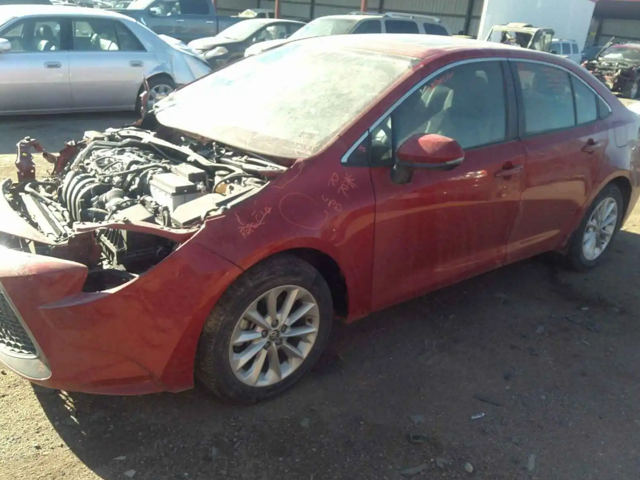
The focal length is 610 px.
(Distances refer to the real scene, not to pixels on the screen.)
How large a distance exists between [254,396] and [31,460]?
3.41ft

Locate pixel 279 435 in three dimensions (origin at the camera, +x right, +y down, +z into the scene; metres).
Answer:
(-0.19, 0.94, 2.88)

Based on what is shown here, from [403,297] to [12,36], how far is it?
7.12m

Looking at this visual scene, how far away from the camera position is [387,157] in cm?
326

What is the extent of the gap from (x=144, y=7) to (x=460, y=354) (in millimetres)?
16922

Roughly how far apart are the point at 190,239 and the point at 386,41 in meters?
2.06

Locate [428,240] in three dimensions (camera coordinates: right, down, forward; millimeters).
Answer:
(630, 4, 3533)

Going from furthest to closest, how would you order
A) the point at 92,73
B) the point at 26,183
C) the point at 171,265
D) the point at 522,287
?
the point at 92,73, the point at 522,287, the point at 26,183, the point at 171,265

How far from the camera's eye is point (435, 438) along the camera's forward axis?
2956mm

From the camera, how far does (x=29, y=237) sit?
2761 millimetres

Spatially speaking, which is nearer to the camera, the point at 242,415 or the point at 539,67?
the point at 242,415

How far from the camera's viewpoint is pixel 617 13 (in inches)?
1424

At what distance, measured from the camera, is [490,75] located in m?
3.86

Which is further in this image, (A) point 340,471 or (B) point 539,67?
(B) point 539,67

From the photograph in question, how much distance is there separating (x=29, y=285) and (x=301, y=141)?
1502 millimetres

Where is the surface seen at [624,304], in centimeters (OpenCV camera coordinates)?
(228, 48, 459)

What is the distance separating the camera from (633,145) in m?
5.05

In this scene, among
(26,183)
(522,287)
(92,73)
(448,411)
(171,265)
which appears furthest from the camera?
(92,73)

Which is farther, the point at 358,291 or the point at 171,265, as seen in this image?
the point at 358,291

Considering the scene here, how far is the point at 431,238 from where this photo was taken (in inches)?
139

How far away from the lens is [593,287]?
15.8 ft

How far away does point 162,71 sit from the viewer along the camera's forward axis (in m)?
9.28

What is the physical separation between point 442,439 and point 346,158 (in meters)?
1.47
